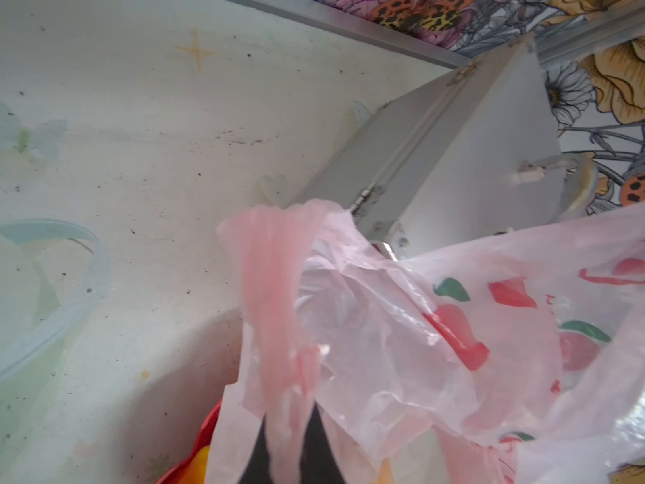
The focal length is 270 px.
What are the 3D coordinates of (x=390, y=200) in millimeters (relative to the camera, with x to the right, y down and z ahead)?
(42, -25, 178)

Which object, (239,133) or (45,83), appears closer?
(45,83)

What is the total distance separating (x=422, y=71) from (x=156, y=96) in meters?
0.373

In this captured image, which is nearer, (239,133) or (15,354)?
(15,354)

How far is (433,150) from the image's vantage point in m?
0.194

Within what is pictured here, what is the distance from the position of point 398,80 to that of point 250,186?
10.66 inches

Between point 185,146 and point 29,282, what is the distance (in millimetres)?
149

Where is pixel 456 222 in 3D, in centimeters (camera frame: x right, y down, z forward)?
(8.6, -1.2, 18.7)

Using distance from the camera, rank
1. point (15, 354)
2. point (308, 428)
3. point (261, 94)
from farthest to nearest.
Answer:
1. point (261, 94)
2. point (15, 354)
3. point (308, 428)

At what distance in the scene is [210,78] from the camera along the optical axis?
240 millimetres

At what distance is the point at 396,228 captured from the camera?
15.8cm

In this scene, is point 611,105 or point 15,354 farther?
point 611,105

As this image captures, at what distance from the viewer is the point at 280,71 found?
28.2 cm

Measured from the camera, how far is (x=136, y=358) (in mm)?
209

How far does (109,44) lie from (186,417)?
0.984 ft

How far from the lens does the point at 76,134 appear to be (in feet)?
0.603

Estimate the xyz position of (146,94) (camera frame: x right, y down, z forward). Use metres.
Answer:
(-0.148, -0.116, 0.210)

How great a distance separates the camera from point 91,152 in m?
0.189

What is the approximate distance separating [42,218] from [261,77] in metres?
0.220

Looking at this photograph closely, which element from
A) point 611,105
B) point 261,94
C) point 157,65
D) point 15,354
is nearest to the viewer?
point 15,354

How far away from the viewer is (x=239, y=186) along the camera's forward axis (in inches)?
10.11

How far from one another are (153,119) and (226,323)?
0.181m

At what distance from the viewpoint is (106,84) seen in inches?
7.62
